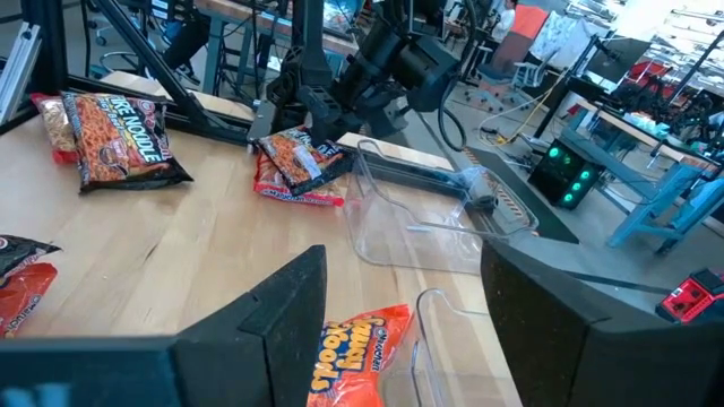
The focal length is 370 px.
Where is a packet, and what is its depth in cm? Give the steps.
Position in the image: (127, 162)
Edge pixels: (119, 95), (137, 189)
Size in pixels = √((137 − 119)² + (189 − 95)²) = 96 px
True size ≈ 12.6 cm
Depth = focal length × true size ÷ size in pixels = 370 × 12.6 ÷ 96 = 48.6 cm
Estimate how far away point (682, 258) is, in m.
3.179
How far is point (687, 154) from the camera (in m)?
2.698
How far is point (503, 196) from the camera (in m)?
0.633
